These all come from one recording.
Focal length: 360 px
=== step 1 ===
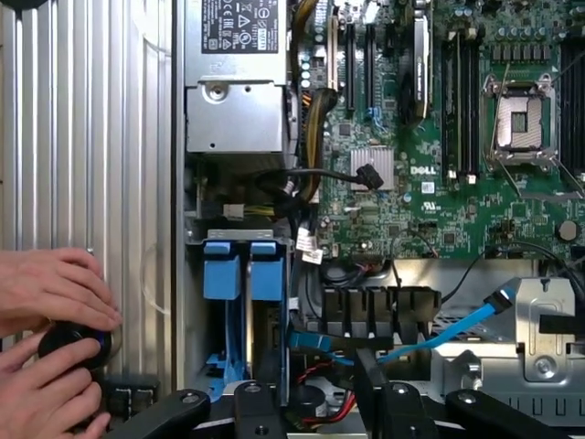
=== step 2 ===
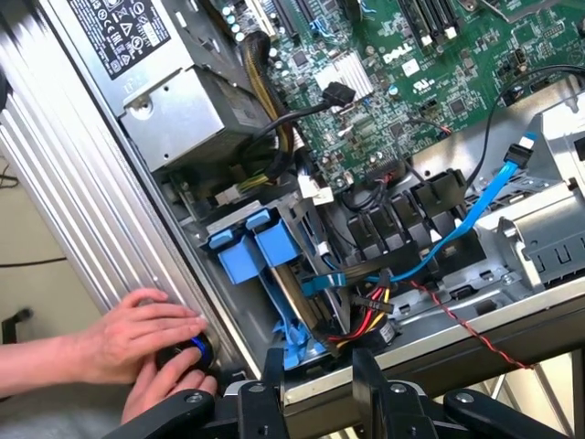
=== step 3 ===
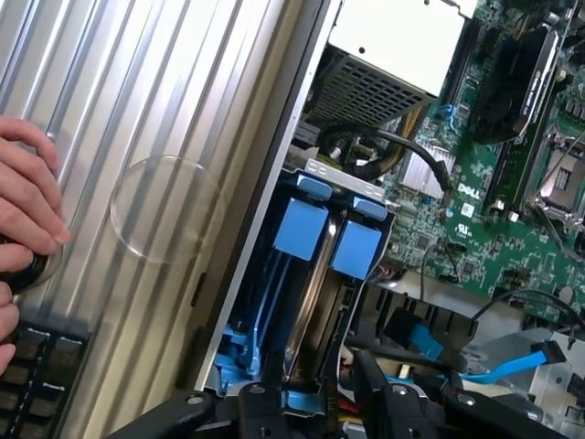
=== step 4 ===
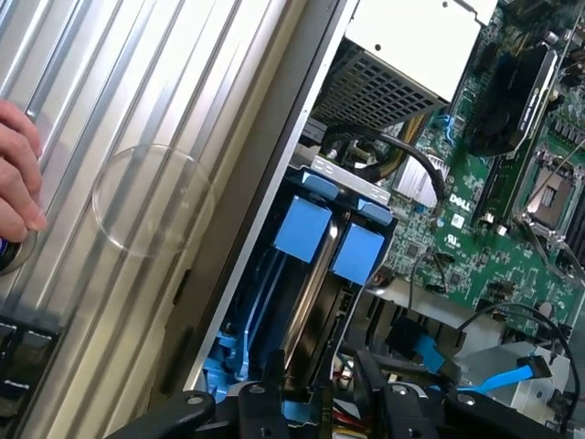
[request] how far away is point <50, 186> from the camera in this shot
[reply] 28.4 centimetres
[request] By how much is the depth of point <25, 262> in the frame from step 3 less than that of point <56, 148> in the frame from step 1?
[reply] 15.5 centimetres
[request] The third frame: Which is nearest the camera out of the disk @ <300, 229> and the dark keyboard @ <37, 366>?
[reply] the disk
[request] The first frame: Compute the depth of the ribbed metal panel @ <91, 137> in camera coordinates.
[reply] 41.3 centimetres
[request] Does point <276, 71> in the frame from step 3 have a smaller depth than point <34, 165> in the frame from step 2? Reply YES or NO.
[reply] YES
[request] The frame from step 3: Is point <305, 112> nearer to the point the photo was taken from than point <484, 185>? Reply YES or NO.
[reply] YES
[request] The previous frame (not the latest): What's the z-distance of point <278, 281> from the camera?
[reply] 20.3 centimetres
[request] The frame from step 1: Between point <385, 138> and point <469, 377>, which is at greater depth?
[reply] point <385, 138>
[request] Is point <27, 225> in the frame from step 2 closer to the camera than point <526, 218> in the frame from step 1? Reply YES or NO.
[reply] NO
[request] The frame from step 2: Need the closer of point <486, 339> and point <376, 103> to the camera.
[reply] point <486, 339>
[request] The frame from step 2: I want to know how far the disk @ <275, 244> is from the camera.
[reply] 25.7 centimetres
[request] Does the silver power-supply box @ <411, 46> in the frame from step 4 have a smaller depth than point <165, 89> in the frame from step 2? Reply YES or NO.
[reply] YES
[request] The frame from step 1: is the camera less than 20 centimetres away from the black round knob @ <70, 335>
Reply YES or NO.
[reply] NO
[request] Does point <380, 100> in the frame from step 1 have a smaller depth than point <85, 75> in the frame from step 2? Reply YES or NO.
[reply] NO
